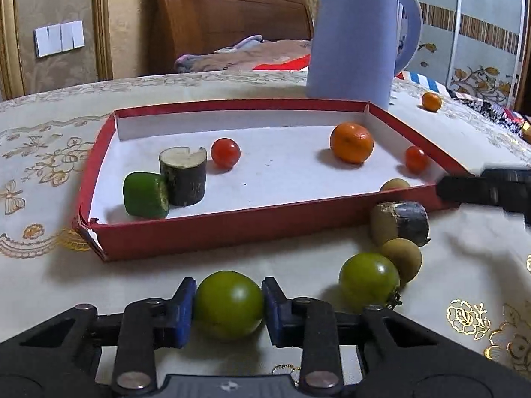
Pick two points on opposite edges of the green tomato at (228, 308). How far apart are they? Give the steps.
Real size ≈ 3.2 cm
Endpoints: (228, 270), (228, 341)
Size in pixels = 341 − 270 = 71 px
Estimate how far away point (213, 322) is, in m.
0.129
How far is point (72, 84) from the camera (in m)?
0.900
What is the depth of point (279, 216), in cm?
19.3
